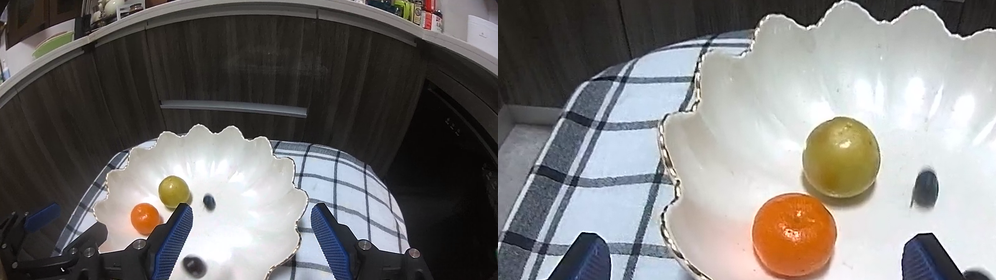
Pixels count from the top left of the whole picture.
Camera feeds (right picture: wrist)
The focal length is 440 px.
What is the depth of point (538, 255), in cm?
23.9
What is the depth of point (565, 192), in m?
0.28
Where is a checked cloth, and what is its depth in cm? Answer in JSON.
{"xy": [619, 151], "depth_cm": 30.4}
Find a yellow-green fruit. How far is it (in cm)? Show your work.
Location: (841, 156)
Endpoints: (841, 116), (841, 200)
Span in the image = 200 - 116 = 84 px
Physical span: about 4.9 cm
Distance from the camera = focal length * physical span / span in the image = 440 * 4.9 / 84 = 25.7 cm
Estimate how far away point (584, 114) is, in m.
0.33
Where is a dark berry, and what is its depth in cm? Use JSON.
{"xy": [925, 186], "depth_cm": 27.2}
